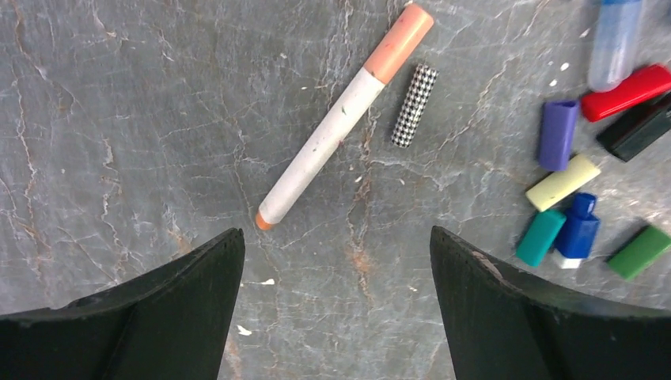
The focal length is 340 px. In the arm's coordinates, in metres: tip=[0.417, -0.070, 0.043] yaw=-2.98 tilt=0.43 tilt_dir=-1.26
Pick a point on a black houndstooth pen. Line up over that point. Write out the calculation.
Black houndstooth pen: at (425, 75)
Where the gripper would land: (340, 200)
Gap right in the image ≈ 0.035 m
Gap up in the image ≈ 0.063 m
Image right, in the arm's axes = (cos(yaw), sin(yaw)) = (cos(-2.98), sin(-2.98)) = (-0.987, -0.161)
Image up, in the arm's axes = (-sin(yaw), cos(yaw)) = (0.161, -0.987)
Move = gap right × image right + gap up × image up = 0.035 × (-0.987, -0.161) + 0.063 × (0.161, -0.987) = (-0.024, -0.068) m
Goal = tip + move = (0.417, -0.070) + (-0.024, -0.068) = (0.393, -0.138) m
Length of the move = √((-0.024)² + (-0.068)²) = 0.072 m
Lined up to begin with (within 0.02 m)? 0.072 ≥ 0.02, so no
